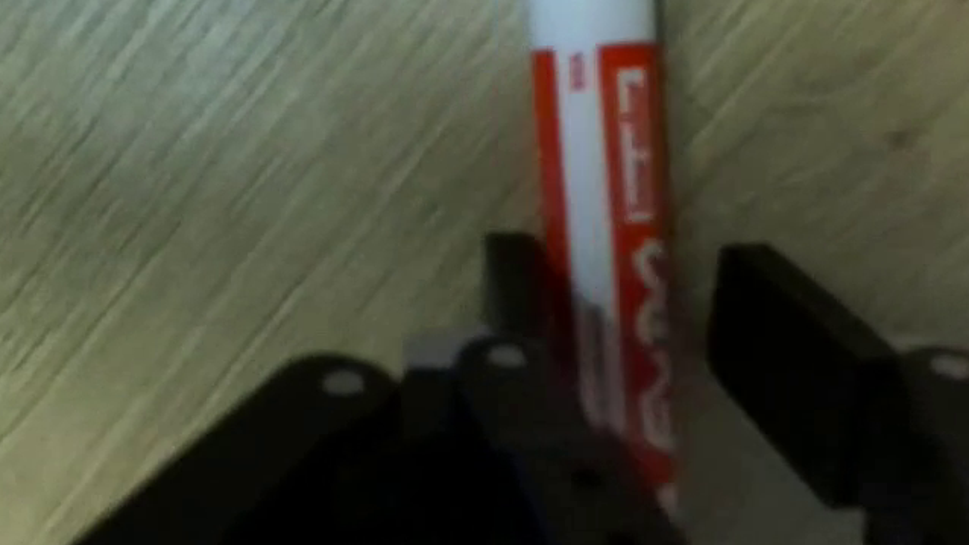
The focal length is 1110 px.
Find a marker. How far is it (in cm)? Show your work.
Location: (594, 113)
Edge pixels: (543, 218), (665, 211)
Apparent span = sqrt((665 - 543)^2 + (218 - 211)^2) = 122 px
Physical span: about 1.7 cm
Distance = focal length * physical span / apparent span = 1110 * 1.7 / 122 = 15.5 cm
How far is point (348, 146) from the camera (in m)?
0.173
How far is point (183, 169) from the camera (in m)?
0.177
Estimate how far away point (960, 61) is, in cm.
16.3
